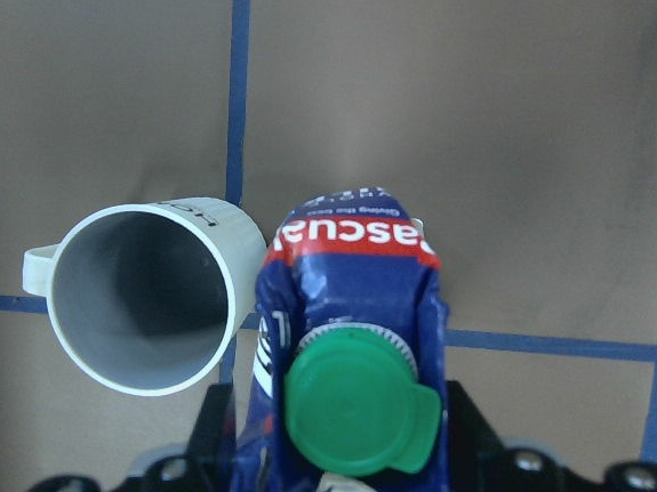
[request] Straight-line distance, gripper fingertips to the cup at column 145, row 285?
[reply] 17.9 cm.
